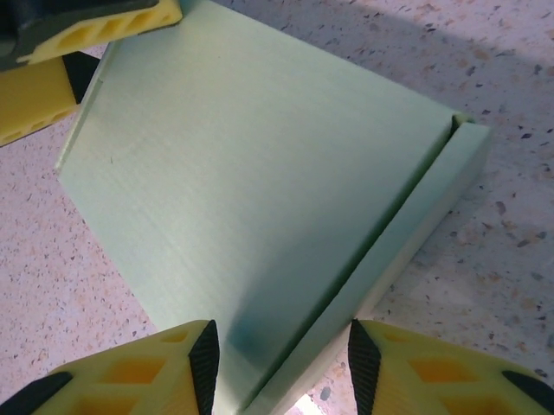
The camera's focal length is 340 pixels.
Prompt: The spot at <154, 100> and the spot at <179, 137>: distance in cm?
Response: Somewhere around 2.4 cm.

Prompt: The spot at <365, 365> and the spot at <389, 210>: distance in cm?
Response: Somewhere around 3.6 cm.

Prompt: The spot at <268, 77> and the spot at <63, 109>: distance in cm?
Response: Somewhere around 10.9 cm.

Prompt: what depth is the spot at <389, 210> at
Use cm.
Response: Around 8.0 cm.

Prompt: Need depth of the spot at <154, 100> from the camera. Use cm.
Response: Maybe 13.3 cm.

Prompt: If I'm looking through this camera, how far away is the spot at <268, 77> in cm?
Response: Looks like 10.4 cm.

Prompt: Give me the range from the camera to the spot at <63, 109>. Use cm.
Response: Roughly 15.5 cm from the viewpoint.

